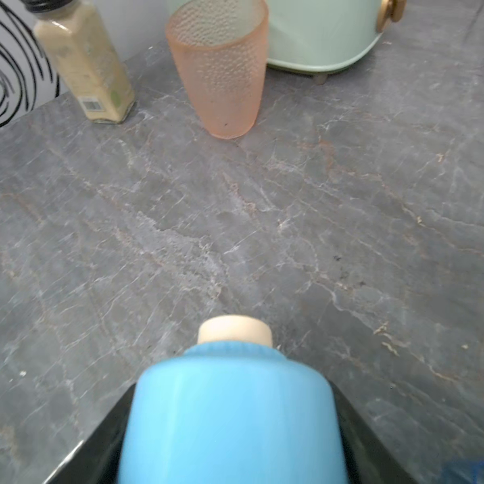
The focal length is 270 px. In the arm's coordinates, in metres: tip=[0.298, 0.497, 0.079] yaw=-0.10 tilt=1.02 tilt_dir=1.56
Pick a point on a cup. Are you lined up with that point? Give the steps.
Cup: pixel (220, 71)
Going straight down, the gripper lands at: (232, 395)
Gap right in the image ≈ -0.009 m
Gap up in the image ≈ 0.185 m
Image right, in the arm's axes = (cos(yaw), sin(yaw)) = (cos(-0.10), sin(-0.10)) = (0.995, -0.100)
Image up, in the arm's axes = (-sin(yaw), cos(yaw)) = (0.100, 0.995)
Move = gap right × image right + gap up × image up = -0.009 × (0.995, -0.100) + 0.185 × (0.100, 0.995) = (0.010, 0.185) m
Goal = tip + move = (0.298, 0.497) + (0.010, 0.185) = (0.308, 0.682) m
Distance to move = √(0.010² + 0.185²) = 0.185 m
Lined up (within 0.02 m)? 0.185 ≥ 0.02, so no
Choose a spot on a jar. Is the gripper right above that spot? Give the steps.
Jar: pixel (84, 62)
Going straight down, the gripper lands at: (232, 395)
Gap right in the image ≈ -0.126 m
Gap up in the image ≈ 0.230 m
Image right, in the arm's axes = (cos(yaw), sin(yaw)) = (cos(-0.10), sin(-0.10)) = (0.995, -0.100)
Image up, in the arm's axes = (-sin(yaw), cos(yaw)) = (0.100, 0.995)
Move = gap right × image right + gap up × image up = -0.126 × (0.995, -0.100) + 0.230 × (0.100, 0.995) = (-0.102, 0.241) m
Goal = tip + move = (0.298, 0.497) + (-0.102, 0.241) = (0.196, 0.738) m
Distance to move = √((-0.102)² + 0.241²) = 0.262 m
Lined up (within 0.02 m)? 0.262 ≥ 0.02, so no
